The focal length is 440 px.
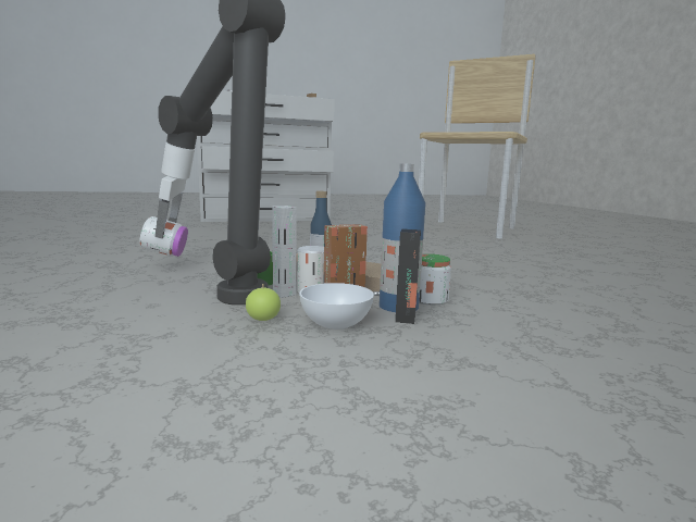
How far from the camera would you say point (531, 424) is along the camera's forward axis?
53.8 centimetres

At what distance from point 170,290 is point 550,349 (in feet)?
2.723

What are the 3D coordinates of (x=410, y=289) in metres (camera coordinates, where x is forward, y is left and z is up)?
(0.854, -0.123, -0.056)

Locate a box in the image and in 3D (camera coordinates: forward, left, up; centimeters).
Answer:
(408, 275), at (84.9, -11.8, -2.9)

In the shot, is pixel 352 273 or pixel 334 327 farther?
pixel 352 273

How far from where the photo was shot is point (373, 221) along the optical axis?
241.2cm

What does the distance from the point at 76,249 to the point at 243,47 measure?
1020 millimetres

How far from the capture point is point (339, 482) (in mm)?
432

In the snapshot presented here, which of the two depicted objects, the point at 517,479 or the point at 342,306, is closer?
the point at 517,479

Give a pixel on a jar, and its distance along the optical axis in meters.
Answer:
(169,240), 1.126 meters

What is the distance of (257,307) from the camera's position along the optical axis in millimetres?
829

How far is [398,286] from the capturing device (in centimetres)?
85.7

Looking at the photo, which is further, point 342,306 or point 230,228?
point 230,228

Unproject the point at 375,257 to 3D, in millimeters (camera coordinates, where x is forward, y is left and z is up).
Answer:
(1482, -94, 13)

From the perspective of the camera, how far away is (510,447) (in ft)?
1.618

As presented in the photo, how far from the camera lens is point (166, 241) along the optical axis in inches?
44.32

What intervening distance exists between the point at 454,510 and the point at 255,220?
693mm

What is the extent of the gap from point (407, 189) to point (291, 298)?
36.1 cm

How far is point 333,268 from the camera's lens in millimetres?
965

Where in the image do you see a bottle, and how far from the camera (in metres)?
(395, 220), 0.894 metres
